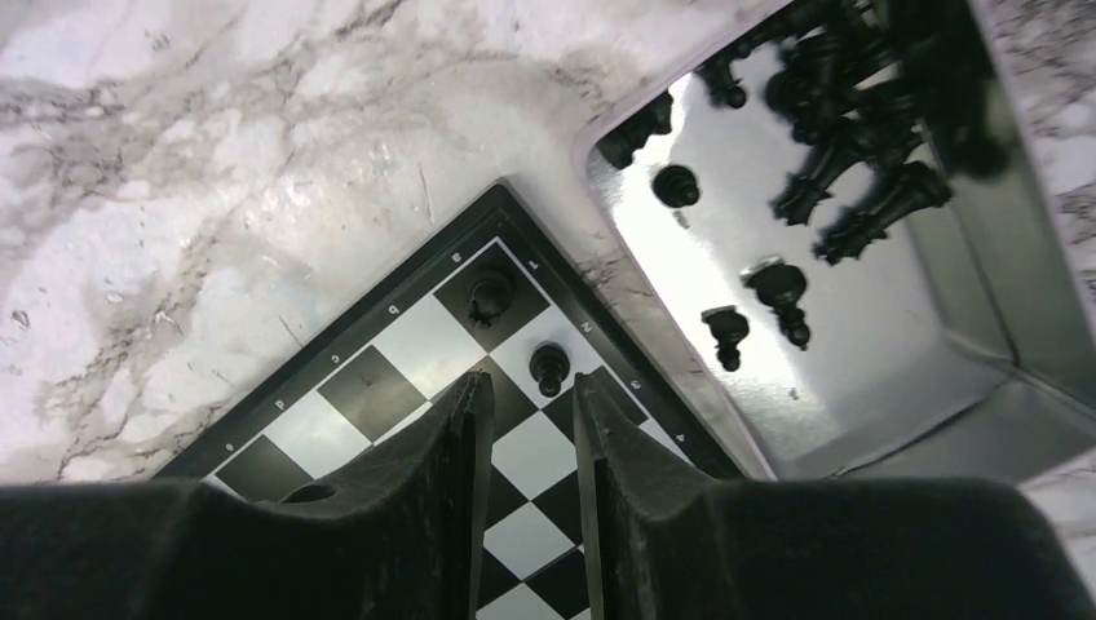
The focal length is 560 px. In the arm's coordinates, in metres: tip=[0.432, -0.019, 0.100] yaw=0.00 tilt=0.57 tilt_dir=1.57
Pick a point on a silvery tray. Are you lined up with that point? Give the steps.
Silvery tray: at (827, 350)
Going straight down, the gripper lands at: (537, 312)
Gap right in the image ≈ 0.122 m
Gap up in the image ≈ -0.023 m
Image right, in the arm's axes = (cos(yaw), sin(yaw)) = (cos(0.00), sin(0.00)) = (1.000, 0.000)
Image up, in the arm's axes = (-sin(yaw), cos(yaw)) = (0.000, 1.000)
Move = gap right * image right + gap up * image up = 0.122 * (1.000, 0.000) + (-0.023) * (0.000, 1.000) = (0.122, -0.023) m
Target = tip + move = (0.432, -0.019) + (0.122, -0.023) = (0.554, -0.042) m
Distance to move = sqrt(0.122^2 + (-0.023)^2) = 0.124 m
Lined up (within 0.02 m)? 0.124 >= 0.02, so no
